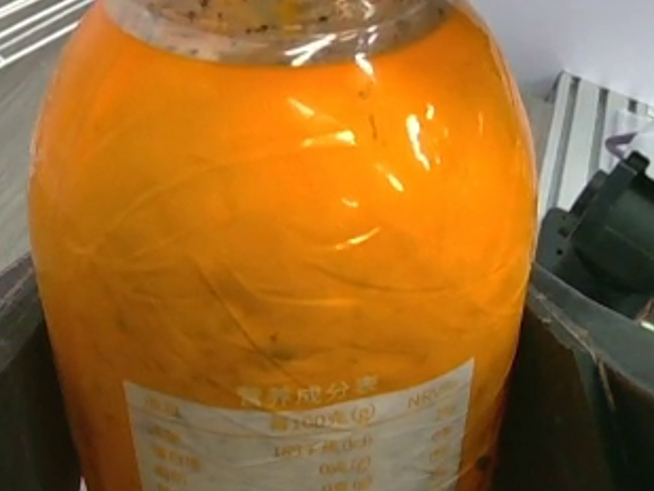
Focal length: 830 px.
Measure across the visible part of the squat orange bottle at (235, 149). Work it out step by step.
Real span: about 5.6 cm
Endpoints: (36, 137), (531, 167)
Span in the image = sqrt((531 - 36)^2 + (167 - 137)^2) = 496 px
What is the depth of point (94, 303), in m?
0.088
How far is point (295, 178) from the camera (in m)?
0.078
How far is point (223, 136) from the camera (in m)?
0.079
